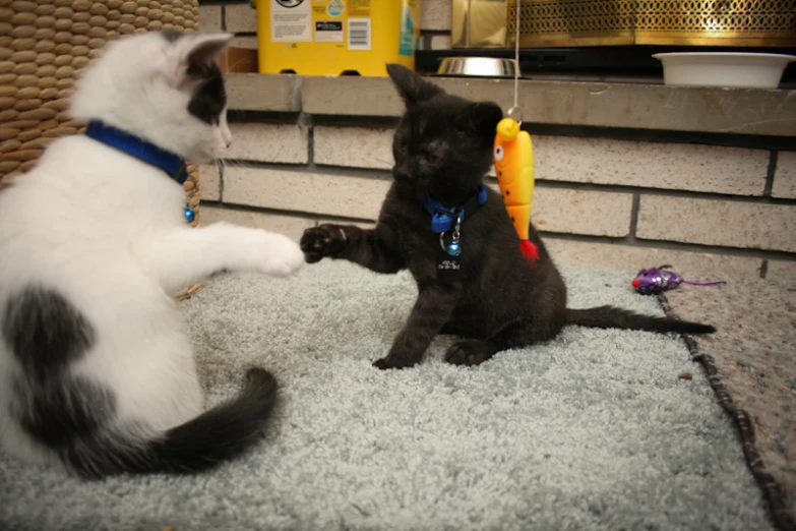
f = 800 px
front-most of the purple mouse toy at (x=662, y=281), the black kitten	black kitten
which farther the point at (x=348, y=3) or the yellow fish toy at (x=516, y=179)	point at (x=348, y=3)
the stainless steel bowl at (x=478, y=66) camera distance (inches)	40.3
distance camera to the point at (x=423, y=200) (inches)	27.2
